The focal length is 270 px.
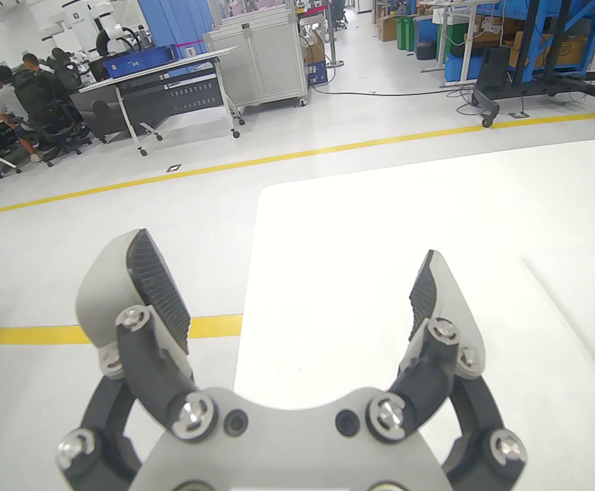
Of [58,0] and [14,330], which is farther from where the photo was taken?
[58,0]

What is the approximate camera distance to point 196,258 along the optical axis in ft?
5.026

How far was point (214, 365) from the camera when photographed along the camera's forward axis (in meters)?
1.040

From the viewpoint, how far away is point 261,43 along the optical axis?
101.18 inches

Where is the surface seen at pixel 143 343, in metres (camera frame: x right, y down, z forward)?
(-0.045, 0.029, 0.076)

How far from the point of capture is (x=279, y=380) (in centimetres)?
27.6

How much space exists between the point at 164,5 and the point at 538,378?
4.373m

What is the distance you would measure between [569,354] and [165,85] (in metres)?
3.290

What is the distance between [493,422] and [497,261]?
322 millimetres

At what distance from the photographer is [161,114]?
8.979ft

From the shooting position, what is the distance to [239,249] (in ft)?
5.000

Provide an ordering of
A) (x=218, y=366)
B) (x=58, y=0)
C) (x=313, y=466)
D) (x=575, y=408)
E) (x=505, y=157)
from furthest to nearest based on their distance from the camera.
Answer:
(x=58, y=0) > (x=218, y=366) > (x=505, y=157) > (x=575, y=408) > (x=313, y=466)

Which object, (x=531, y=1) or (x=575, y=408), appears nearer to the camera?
(x=575, y=408)

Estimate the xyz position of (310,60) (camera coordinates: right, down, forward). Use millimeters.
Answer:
(166, -2360, 3283)

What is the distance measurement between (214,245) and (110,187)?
1615mm

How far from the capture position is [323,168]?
2009mm

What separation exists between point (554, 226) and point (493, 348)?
21.7 centimetres

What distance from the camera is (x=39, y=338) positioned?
1.290 m

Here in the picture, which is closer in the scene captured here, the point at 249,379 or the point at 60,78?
the point at 249,379

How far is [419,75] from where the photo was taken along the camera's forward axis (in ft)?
10.058

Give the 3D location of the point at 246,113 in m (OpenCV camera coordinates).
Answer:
(-0.627, -1.633, 3.216)

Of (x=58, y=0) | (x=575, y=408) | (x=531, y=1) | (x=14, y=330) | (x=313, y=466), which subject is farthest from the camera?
(x=58, y=0)

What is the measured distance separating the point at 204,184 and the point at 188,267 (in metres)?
0.921
